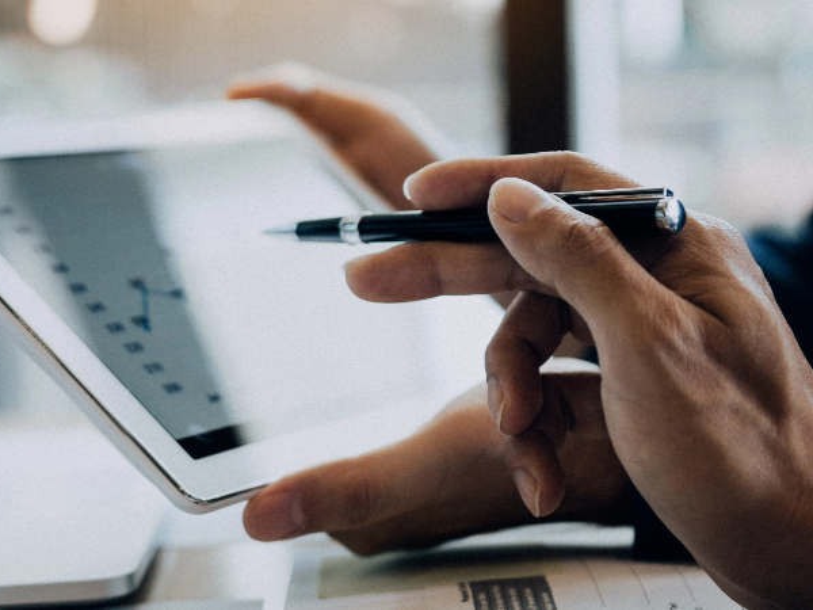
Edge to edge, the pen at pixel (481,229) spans 0.9 cm.
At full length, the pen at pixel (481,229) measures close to 12.4 cm.
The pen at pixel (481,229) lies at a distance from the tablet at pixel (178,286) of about 12.0 cm.
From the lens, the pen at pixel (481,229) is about 33.1 cm away.
